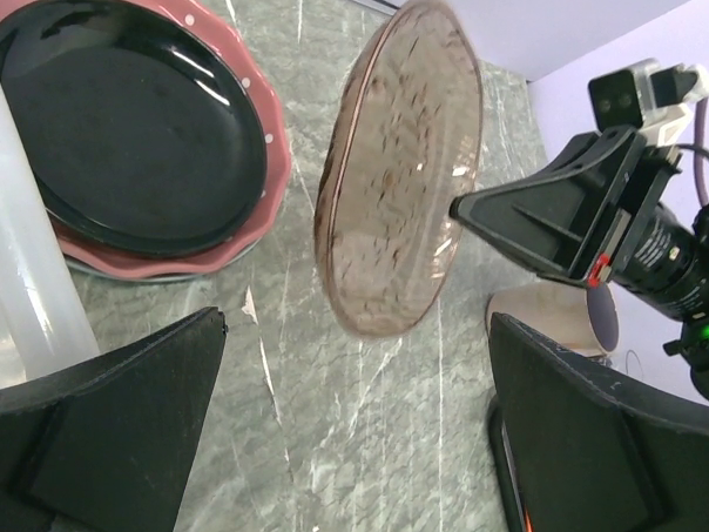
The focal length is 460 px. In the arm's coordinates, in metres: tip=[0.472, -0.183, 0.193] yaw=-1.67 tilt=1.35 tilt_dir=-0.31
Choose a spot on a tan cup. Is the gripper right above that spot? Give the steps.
Tan cup: pixel (546, 322)
Spot straight below the gripper: (158, 375)
Offset right in the picture ≈ 0.349 m
Offset up in the picture ≈ 0.088 m
Picture right, in the arm's axes = (cos(yaw), sin(yaw)) = (cos(-1.67), sin(-1.67)) = (-0.099, -0.995)
Picture up, in the arm's axes = (-sin(yaw), cos(yaw)) = (0.995, -0.099)
Move = offset right × picture right + offset up × picture up = 0.349 × (-0.099, -0.995) + 0.088 × (0.995, -0.099) = (0.053, -0.356) m
New position = tip + move = (0.472, -0.183) + (0.053, -0.356) = (0.525, -0.539) m
Length of the move = √(0.053² + (-0.356)²) = 0.360 m
Lined up (within 0.02 m)? 0.360 ≥ 0.02, so no
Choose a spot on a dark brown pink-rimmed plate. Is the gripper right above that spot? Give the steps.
Dark brown pink-rimmed plate: pixel (275, 157)
Spot straight below the gripper: (158, 375)
Offset right in the picture ≈ 0.040 m
Offset up in the picture ≈ 0.154 m
Picture right, in the arm's axes = (cos(yaw), sin(yaw)) = (cos(-1.67), sin(-1.67)) = (-0.099, -0.995)
Picture up, in the arm's axes = (-sin(yaw), cos(yaw)) = (0.995, -0.099)
Move = offset right × picture right + offset up × picture up = 0.040 × (-0.099, -0.995) + 0.154 × (0.995, -0.099) = (0.149, -0.055) m
New position = tip + move = (0.472, -0.183) + (0.149, -0.055) = (0.621, -0.238) m
Length of the move = √(0.149² + (-0.055)²) = 0.159 m
Lined up (within 0.02 m)? 0.159 ≥ 0.02, so no
